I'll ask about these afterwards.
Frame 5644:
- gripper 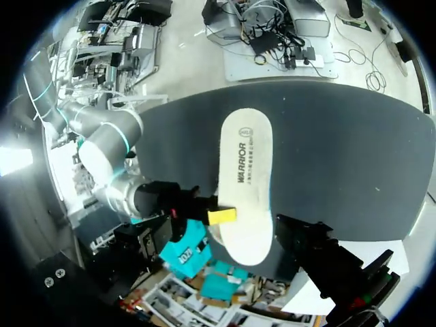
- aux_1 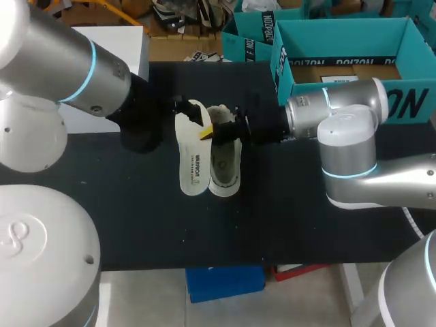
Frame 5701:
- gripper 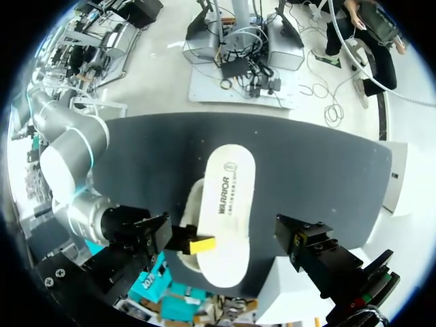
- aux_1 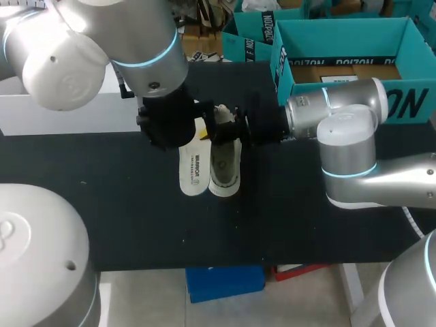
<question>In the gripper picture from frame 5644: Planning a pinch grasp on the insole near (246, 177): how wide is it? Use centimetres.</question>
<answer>approx. 6.9 centimeters</answer>
